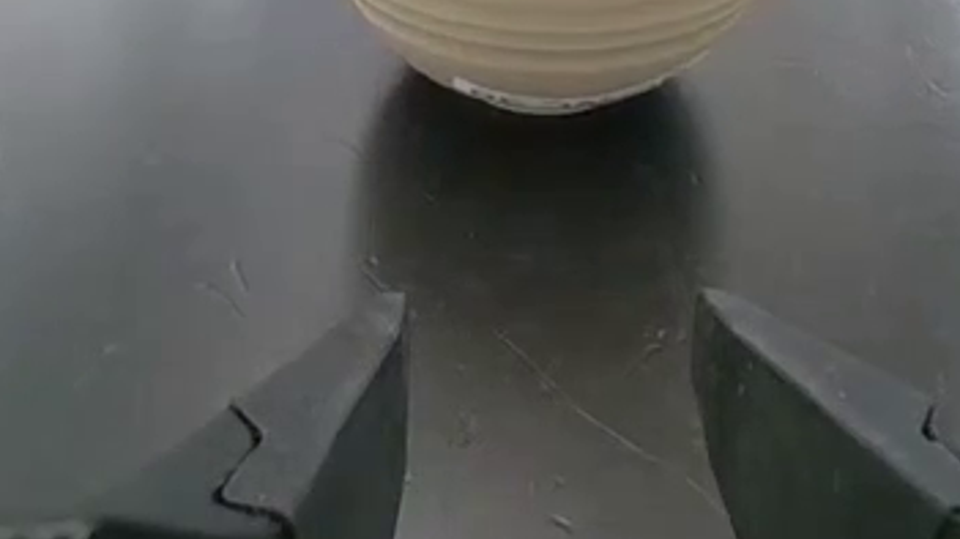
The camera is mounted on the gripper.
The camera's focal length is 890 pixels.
**Question:** I need to know whether the beige bowl seen at <537, 39> is less than 5.8 centimeters from the hand's fingertips. Write 1 for yes and 0 for no.
**Answer:** 0

